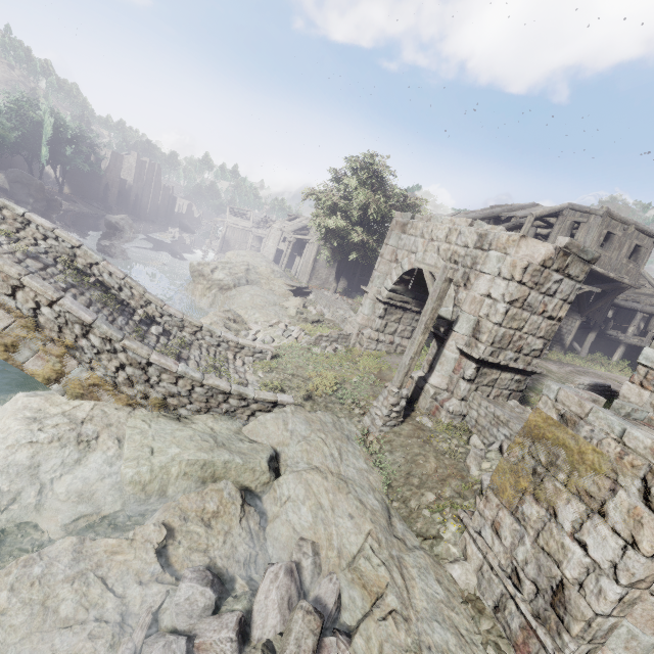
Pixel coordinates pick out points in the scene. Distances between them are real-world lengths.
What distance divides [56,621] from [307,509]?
389 centimetres

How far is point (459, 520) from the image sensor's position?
671cm

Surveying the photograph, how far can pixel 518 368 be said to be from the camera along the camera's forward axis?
9883 millimetres

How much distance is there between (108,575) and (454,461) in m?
7.19

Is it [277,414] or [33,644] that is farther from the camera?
[277,414]

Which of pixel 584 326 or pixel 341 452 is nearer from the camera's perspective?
pixel 341 452

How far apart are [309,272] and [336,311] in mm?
17470

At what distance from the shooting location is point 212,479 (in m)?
6.76

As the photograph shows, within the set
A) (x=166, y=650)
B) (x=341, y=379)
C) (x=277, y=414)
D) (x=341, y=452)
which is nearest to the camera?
(x=166, y=650)

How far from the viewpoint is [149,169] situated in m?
75.2

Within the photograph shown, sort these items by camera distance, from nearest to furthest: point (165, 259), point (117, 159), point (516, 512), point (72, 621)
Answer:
point (72, 621), point (516, 512), point (165, 259), point (117, 159)

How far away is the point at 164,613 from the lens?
473cm

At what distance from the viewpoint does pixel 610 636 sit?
4.29m

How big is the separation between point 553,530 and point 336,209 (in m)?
27.7

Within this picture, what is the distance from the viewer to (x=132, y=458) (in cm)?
655

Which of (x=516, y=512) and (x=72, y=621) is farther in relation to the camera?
(x=516, y=512)

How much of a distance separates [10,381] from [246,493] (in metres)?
8.06

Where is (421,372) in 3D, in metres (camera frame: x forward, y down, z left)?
(11.31, 1.57, -3.27)

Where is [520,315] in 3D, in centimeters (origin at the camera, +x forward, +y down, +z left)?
(932, -33, -552)

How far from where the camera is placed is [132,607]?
15.3ft

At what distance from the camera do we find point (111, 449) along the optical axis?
707cm

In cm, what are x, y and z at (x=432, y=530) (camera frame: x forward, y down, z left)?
(666, 415, -216)

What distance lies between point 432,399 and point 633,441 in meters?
6.11
